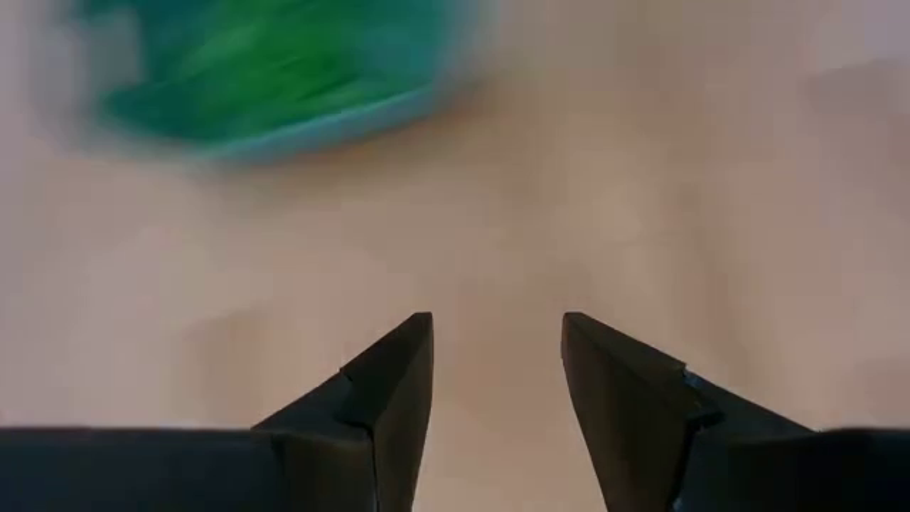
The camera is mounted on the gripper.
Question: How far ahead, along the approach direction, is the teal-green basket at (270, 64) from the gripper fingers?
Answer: It's 12.8 cm.

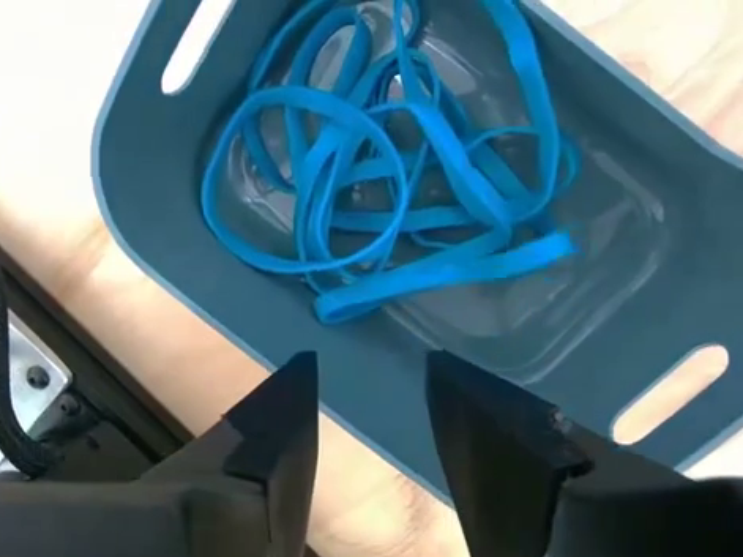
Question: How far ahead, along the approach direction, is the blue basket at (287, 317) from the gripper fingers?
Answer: It's 3.9 cm.

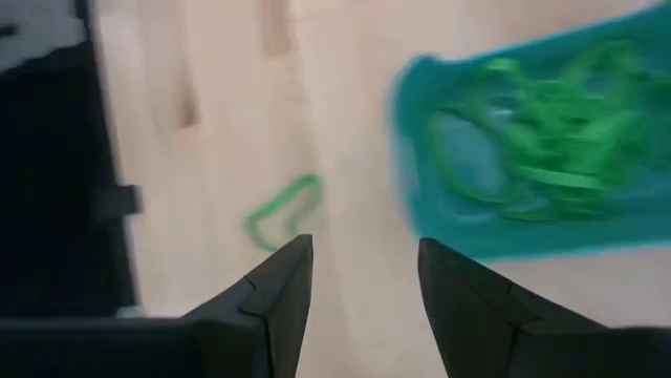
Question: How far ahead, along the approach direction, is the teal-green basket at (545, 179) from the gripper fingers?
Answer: It's 7.4 cm.

